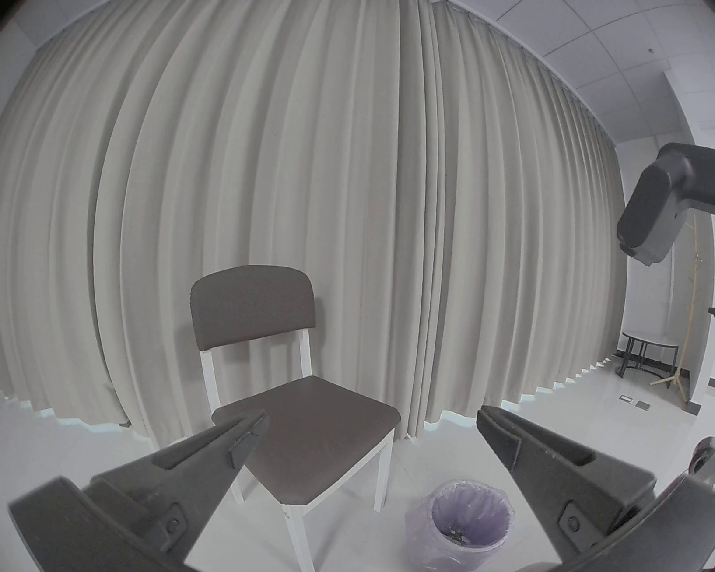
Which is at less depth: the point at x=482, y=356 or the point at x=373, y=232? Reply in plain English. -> Out of the point at x=482, y=356 and the point at x=373, y=232, closest to the camera is the point at x=373, y=232.
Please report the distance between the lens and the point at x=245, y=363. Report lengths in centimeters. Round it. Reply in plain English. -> Looking through the camera, the point at x=245, y=363 is about 80 centimeters away.
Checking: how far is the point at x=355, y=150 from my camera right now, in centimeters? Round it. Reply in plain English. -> The depth of the point at x=355, y=150 is 83 centimeters.
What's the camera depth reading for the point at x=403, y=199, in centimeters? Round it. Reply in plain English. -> The range from the camera to the point at x=403, y=199 is 90 centimeters.
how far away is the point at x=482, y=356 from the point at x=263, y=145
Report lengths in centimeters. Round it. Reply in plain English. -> A string stretched from the point at x=263, y=145 to the point at x=482, y=356 would measure 138 centimeters.
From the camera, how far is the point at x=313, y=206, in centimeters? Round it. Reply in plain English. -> From the viewpoint of this photo, the point at x=313, y=206 is 86 centimeters away.
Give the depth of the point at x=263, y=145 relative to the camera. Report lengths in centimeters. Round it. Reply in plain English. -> The range from the camera to the point at x=263, y=145 is 76 centimeters.
